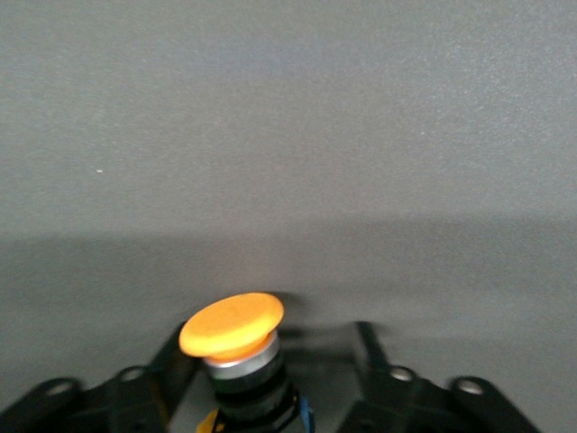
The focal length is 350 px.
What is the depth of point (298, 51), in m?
0.136
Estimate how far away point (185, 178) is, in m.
0.142
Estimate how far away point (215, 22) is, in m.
0.135
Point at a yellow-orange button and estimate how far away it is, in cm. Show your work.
Position in the image: (225, 331)
Edge pixels: (180, 345), (283, 311)
Apparent size = √((283 - 180)² + (345 - 311)²) = 108 px
True size ≈ 4.0 cm
Depth = focal length × true size / apparent size = 350 × 4.0 / 108 = 13.0 cm
